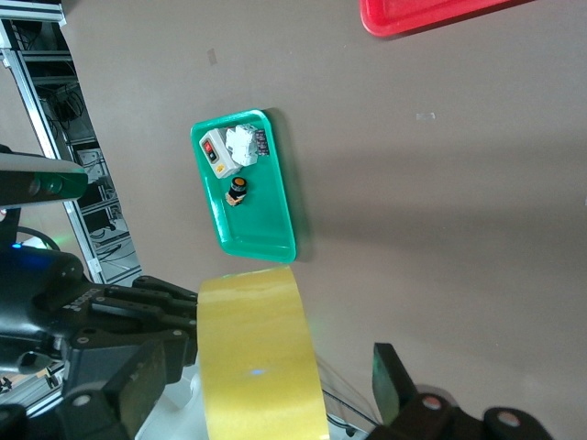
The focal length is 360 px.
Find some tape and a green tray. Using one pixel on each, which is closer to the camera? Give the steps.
Tape: pixel (261, 390), depth ≈ 13.7 cm
Green tray: pixel (253, 229), depth ≈ 86.7 cm
Compare the depths: 13.7 < 86.7
Closer: tape
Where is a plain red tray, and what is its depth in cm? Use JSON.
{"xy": [386, 17], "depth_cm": 49.6}
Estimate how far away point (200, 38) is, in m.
0.771
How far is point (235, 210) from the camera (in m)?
0.885
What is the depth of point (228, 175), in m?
0.806
